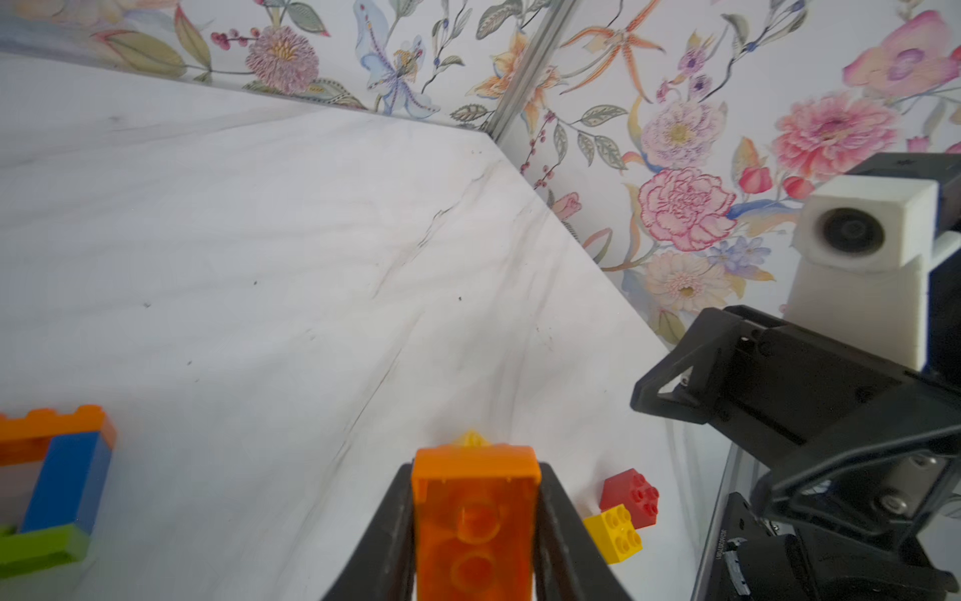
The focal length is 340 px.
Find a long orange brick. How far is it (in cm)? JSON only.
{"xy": [473, 525], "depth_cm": 7.6}
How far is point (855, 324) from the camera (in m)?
0.150
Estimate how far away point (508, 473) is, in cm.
7.6
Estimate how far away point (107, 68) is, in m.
0.367
